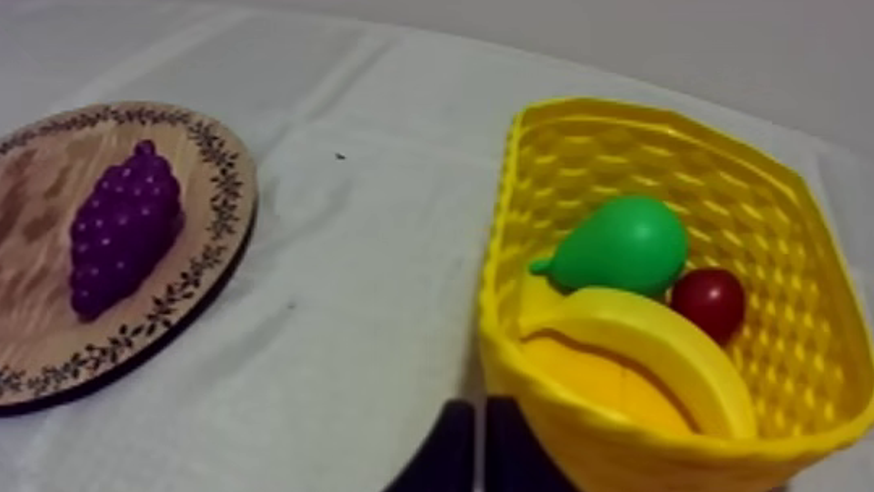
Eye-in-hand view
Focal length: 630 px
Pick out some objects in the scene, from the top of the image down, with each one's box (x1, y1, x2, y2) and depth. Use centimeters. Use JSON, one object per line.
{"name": "purple toy grapes", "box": [70, 141, 183, 320], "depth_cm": 31.5}
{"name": "green toy pear", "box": [529, 196, 688, 299], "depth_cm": 34.4}
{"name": "red toy fruit", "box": [670, 269, 746, 345], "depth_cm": 34.5}
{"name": "yellow toy banana", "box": [520, 288, 756, 439], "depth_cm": 33.4}

